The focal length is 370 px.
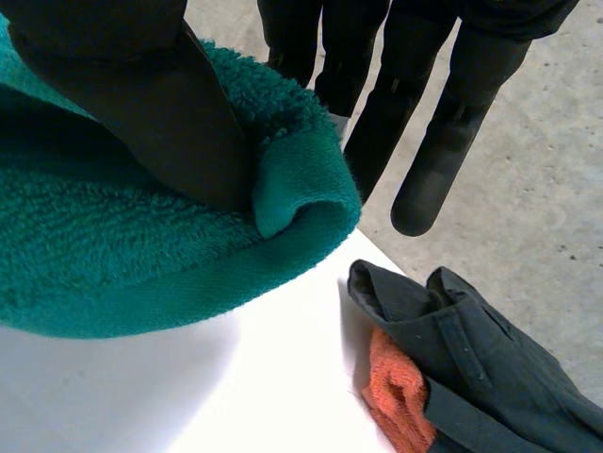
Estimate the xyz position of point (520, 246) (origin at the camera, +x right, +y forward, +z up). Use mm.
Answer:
(361, 598, -38)

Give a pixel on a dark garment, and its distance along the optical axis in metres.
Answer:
(480, 359), 0.238 metres

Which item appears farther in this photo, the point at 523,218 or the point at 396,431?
the point at 523,218

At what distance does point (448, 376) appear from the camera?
25.0 cm

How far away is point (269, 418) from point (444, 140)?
17.9cm

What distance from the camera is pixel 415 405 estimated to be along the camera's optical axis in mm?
251

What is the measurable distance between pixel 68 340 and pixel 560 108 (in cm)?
64.7

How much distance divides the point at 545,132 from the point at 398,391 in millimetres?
482

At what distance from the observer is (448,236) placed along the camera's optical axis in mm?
622

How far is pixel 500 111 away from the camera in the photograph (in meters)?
0.554

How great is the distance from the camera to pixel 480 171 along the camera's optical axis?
0.583m

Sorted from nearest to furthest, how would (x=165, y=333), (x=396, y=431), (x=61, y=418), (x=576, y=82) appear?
(x=61, y=418) < (x=165, y=333) < (x=396, y=431) < (x=576, y=82)

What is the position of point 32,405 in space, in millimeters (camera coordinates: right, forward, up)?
(-102, 141, -70)

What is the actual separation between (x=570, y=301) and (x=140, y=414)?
676 millimetres

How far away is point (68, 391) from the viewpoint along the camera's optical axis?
0.502ft

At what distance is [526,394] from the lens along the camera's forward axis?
9.32 inches

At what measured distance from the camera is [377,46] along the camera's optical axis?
574 mm

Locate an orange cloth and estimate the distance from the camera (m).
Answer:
(400,397), 0.264 m

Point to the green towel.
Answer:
[142,256]

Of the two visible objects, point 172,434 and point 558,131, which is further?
point 558,131
